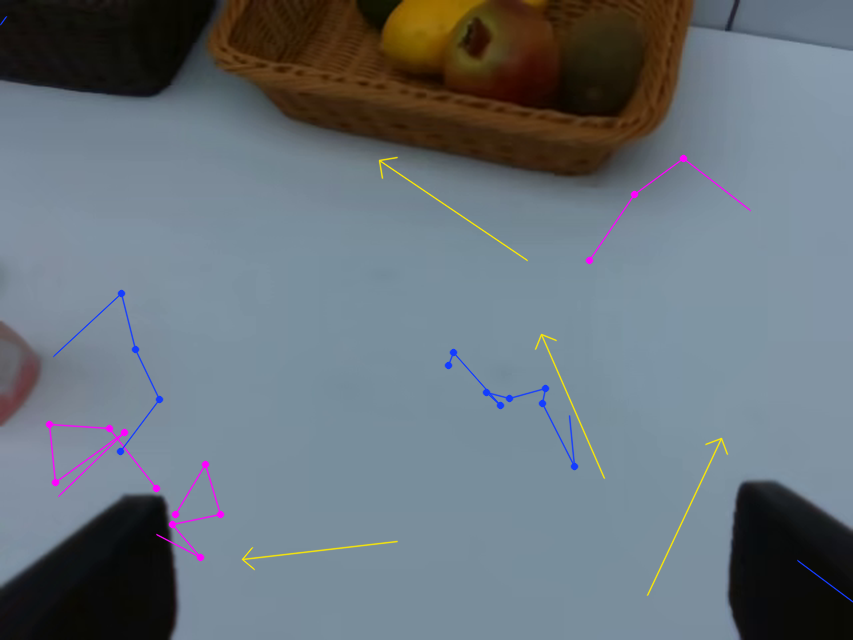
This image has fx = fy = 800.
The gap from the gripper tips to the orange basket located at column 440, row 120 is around 42.4 cm.
